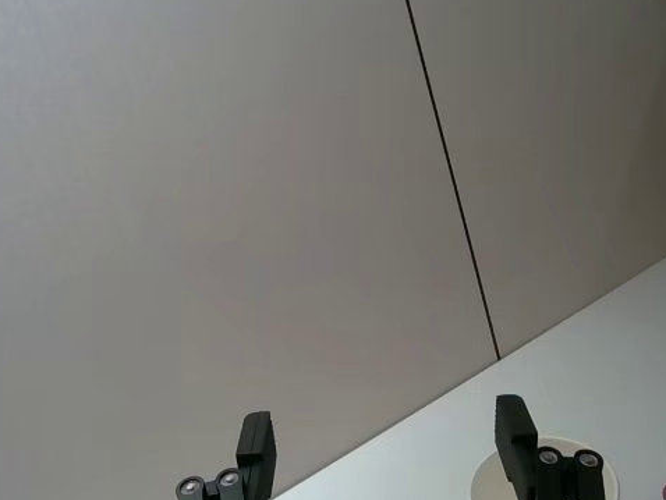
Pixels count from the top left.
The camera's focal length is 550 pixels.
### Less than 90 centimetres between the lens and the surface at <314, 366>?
Yes

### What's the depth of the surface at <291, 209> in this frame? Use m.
Somewhere near 0.522 metres.

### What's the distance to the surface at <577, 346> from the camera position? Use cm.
The camera is 62.1 centimetres from the surface at <577, 346>.

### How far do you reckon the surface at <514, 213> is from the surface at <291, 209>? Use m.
Looks like 0.270 metres.

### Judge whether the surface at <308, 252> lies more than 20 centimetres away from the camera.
Yes

